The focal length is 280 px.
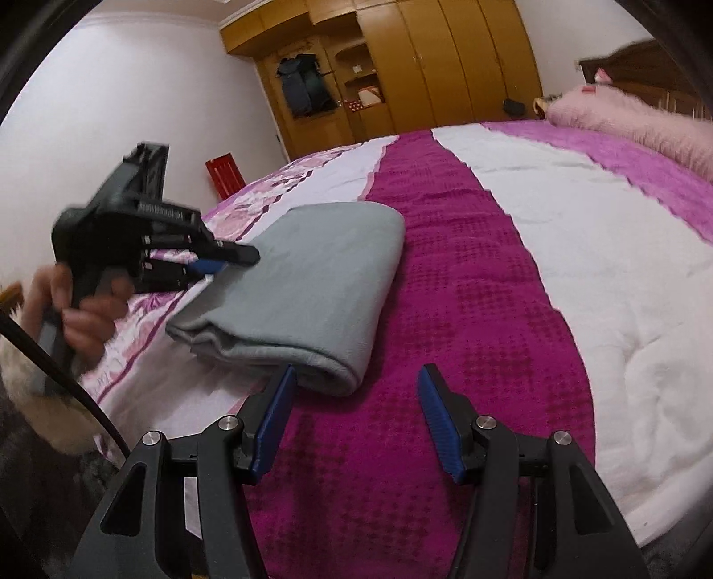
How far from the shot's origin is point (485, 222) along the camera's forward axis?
9.69 inches

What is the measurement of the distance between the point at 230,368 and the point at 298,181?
638 mm

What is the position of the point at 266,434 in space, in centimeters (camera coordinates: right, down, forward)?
(-2.7, 4.1, 7.3)

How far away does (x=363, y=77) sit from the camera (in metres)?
2.253

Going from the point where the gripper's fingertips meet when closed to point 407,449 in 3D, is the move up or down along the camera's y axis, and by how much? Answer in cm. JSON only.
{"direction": "down", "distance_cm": 2.6}

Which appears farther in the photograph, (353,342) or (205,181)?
(205,181)

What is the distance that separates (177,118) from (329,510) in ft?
8.513

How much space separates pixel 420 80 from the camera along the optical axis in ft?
6.454

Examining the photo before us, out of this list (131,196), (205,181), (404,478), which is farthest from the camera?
(205,181)

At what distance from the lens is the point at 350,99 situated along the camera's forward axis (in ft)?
8.364

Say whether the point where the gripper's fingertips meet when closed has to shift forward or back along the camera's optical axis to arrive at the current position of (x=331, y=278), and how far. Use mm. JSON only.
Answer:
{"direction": "forward", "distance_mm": 47}

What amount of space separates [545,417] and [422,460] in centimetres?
5.6

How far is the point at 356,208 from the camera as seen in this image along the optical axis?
25.1 centimetres

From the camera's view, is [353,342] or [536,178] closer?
[353,342]

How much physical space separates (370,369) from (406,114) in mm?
2845

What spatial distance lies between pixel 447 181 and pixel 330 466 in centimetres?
41.1

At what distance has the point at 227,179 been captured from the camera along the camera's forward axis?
6.674ft

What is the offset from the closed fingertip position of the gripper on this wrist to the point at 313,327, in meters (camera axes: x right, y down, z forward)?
(-0.024, -0.022, 0.011)

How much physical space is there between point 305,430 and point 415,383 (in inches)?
2.32

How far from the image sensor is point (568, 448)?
53mm

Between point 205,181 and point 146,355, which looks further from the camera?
point 205,181

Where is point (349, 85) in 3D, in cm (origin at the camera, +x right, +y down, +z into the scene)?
(-8.6, -246.4, 245.6)

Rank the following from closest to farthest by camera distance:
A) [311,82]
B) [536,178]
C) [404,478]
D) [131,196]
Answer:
[404,478], [131,196], [536,178], [311,82]

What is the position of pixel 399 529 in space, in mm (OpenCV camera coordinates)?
(16, 88, 76)

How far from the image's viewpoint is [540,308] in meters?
0.138

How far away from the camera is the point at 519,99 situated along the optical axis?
1814mm

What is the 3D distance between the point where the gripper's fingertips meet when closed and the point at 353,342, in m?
0.016
